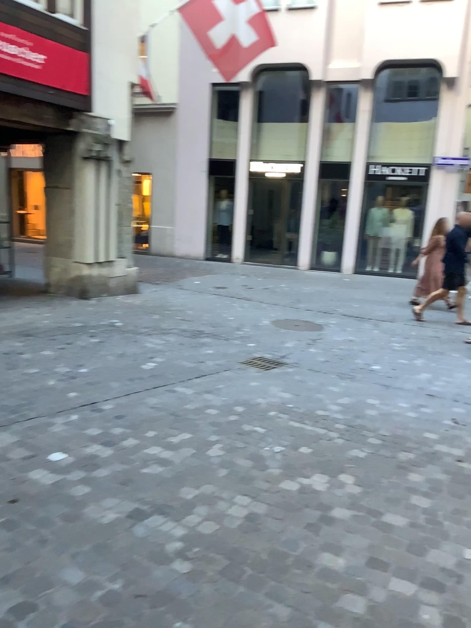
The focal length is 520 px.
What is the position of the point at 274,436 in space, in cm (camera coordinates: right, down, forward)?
(26, 84, 337)

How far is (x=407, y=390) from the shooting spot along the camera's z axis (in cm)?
468

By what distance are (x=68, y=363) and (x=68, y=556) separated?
277 cm

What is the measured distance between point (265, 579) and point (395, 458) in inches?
59.7

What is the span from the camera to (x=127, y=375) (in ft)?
14.5

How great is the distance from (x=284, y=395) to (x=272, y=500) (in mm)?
1731

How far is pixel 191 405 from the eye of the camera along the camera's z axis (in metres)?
3.84

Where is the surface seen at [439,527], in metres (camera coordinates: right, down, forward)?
(0.96, 1.03, 2.43)

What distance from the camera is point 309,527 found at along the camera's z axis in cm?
234

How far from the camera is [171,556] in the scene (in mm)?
2045

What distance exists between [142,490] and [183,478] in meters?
0.25

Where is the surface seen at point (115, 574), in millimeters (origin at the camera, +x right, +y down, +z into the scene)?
(-439, 982, 1915)

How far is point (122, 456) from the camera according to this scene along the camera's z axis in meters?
2.90

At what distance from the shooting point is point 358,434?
3549 millimetres

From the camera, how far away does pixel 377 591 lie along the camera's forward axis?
1.95 meters

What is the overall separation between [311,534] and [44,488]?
1.27 metres

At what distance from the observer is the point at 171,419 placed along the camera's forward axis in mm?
3510
